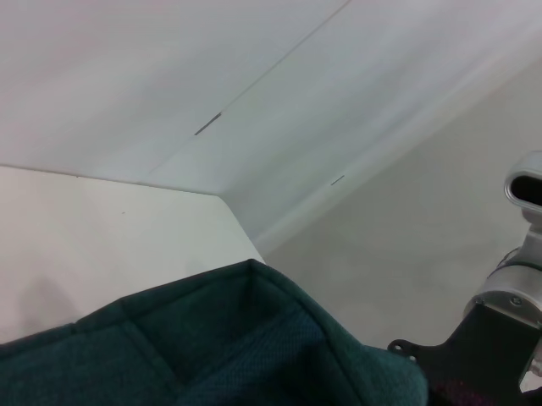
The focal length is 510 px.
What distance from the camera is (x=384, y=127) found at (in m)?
1.092

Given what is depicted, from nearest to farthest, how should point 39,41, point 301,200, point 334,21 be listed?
point 39,41 → point 334,21 → point 301,200

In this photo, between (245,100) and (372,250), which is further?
(372,250)

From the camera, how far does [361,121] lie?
966 millimetres

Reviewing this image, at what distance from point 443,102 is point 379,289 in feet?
1.811

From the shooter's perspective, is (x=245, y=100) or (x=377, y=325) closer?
(x=245, y=100)

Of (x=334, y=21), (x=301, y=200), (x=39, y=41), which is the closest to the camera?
(x=39, y=41)

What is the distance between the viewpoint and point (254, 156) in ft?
2.672

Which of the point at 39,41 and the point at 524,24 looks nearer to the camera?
the point at 39,41

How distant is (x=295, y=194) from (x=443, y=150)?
49.5cm

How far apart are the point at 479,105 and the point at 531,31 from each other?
0.326 m

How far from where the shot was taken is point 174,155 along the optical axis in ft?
2.136

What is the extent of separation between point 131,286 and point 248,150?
0.330 meters

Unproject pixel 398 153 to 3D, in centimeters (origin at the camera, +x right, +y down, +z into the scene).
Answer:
(35.6, -13.9, 138.8)

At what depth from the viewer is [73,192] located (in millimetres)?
537

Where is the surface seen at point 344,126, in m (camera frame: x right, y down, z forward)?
(0.142, -0.143, 0.936)

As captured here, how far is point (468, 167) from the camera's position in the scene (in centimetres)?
140.5

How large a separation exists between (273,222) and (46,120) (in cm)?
87.0

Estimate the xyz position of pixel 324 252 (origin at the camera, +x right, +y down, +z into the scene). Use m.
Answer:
(0.171, 0.137, 1.488)

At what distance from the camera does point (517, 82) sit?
136.7 centimetres

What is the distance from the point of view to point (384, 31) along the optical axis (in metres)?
0.677

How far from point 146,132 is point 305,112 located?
290 millimetres

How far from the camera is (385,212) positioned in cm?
144.7
